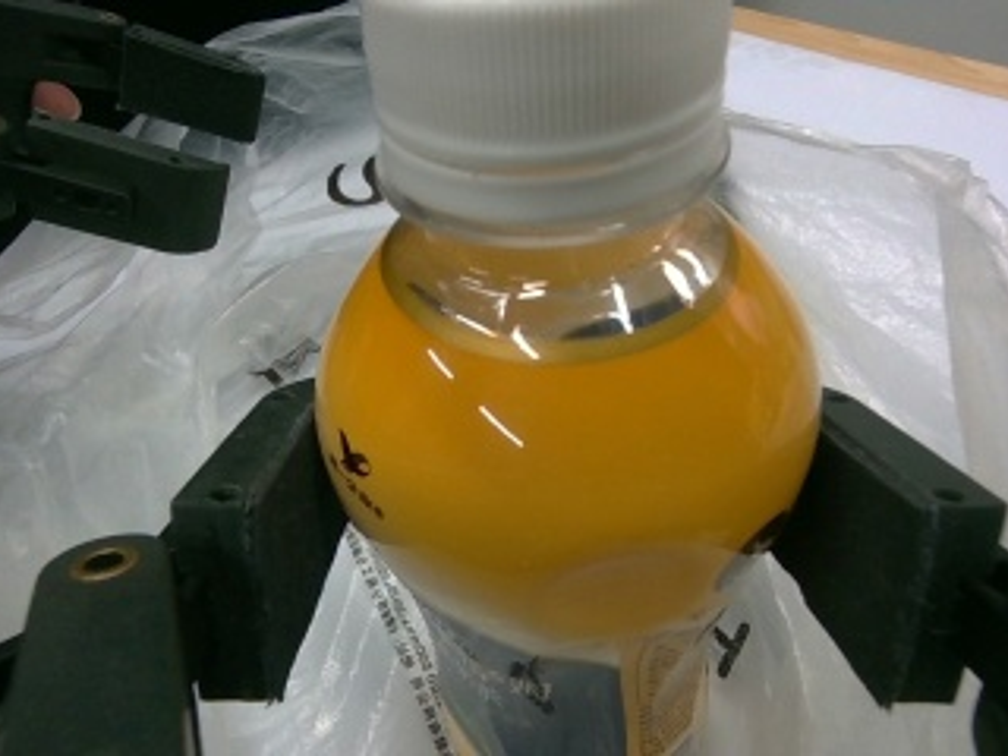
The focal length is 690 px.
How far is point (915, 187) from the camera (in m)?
0.308
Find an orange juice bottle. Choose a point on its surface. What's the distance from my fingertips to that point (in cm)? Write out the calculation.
Where the fingertips would meet: pixel (547, 417), depth ≈ 11.2 cm
Orange juice bottle: pixel (571, 385), depth ≈ 6.4 cm
Forward = object depth - fingertip depth = 6.4 - 11.2 = -4.8 cm
Right of the fingertips ≈ -0.1 cm
Down from the fingertips ≈ -0.6 cm
Distance = √(forward² + right² + down²) = √((-4.8)² + (-0.1)² + (-0.6)²) = 4.8 cm
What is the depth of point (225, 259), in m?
0.310
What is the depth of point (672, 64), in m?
0.056
